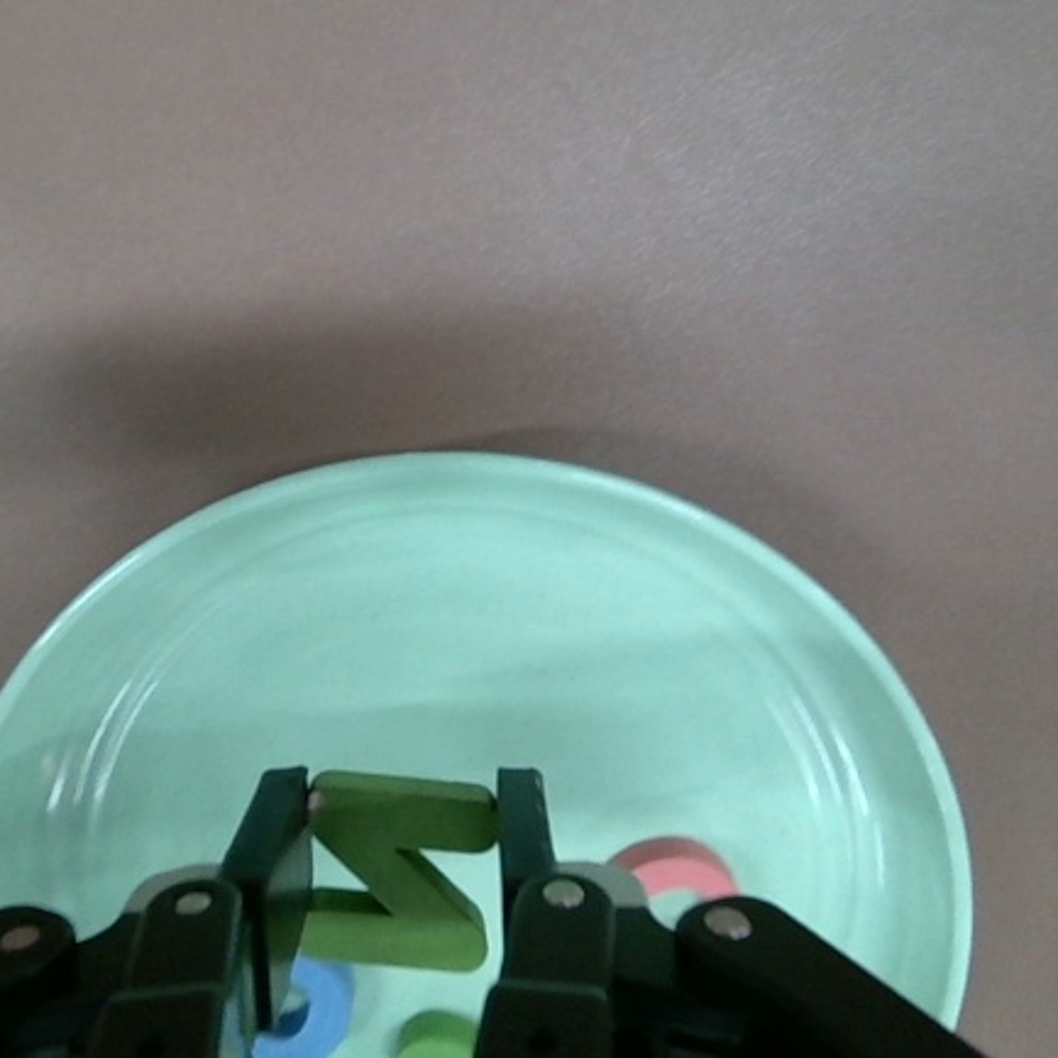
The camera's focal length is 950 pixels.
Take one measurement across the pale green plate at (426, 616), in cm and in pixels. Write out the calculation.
Actual span ~ 16.8 cm
Edges: (16, 673), (940, 759)
Span in pixels = sqrt((940 - 16)**2 + (759 - 673)**2) = 928 px
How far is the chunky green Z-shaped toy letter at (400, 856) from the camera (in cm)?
15.8
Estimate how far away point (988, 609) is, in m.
0.19
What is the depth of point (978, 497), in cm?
18.8
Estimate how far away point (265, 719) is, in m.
0.20
